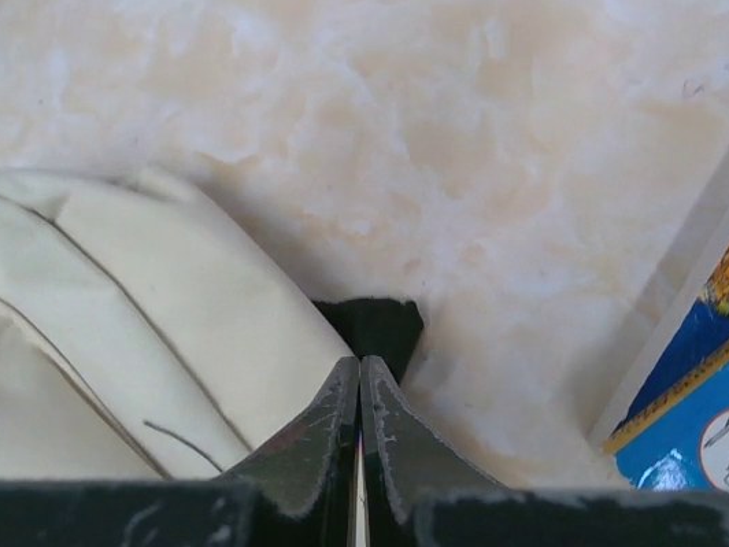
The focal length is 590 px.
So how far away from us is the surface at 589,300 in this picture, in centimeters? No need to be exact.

19 centimeters

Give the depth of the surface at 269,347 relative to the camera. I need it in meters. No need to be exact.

0.19 meters

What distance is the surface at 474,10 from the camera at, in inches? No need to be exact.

8 inches

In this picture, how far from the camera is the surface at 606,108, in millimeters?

200 millimeters

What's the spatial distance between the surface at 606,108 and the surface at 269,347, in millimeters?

138 millimeters

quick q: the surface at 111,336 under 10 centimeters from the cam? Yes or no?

no

